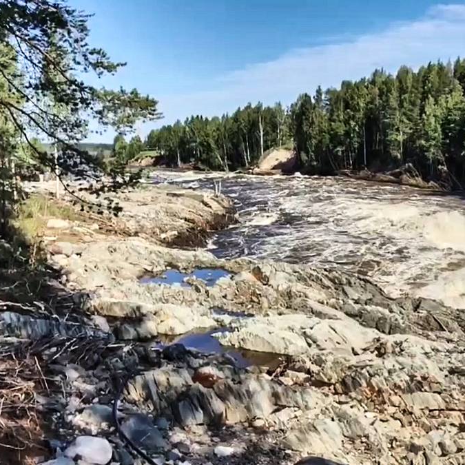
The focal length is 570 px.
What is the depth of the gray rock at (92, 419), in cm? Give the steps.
Edges: (71, 419), (112, 419)
Actual size: about 37.4 cm
Apparent size = 112 - 71 = 41 px
Depth = focal length * actual size / apparent size = 570 * 37.4 / 41 = 520.0 cm
